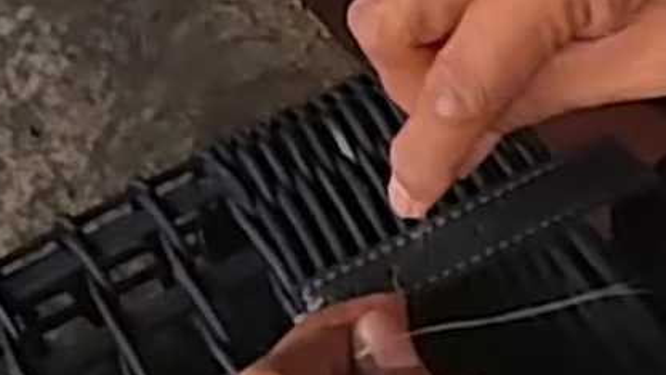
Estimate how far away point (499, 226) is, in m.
0.340
